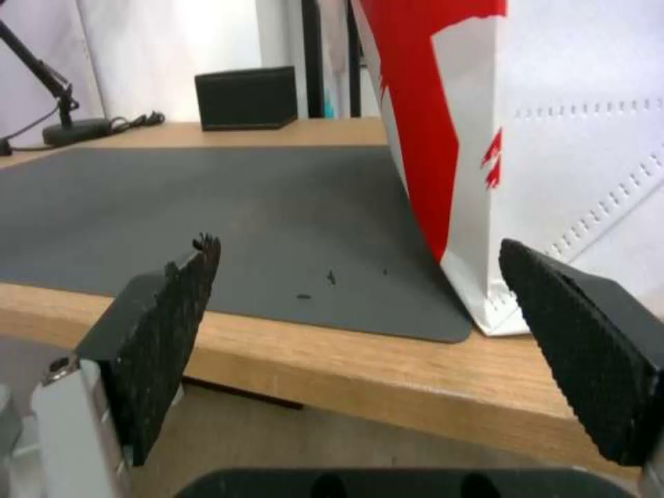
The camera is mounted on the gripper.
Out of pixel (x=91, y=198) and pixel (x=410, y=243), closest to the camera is pixel (x=410, y=243).
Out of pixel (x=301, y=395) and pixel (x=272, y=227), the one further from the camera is pixel (x=272, y=227).
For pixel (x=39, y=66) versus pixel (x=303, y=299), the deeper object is pixel (x=39, y=66).
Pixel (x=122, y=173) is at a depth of 57 cm.
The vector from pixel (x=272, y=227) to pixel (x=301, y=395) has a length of 18 cm.
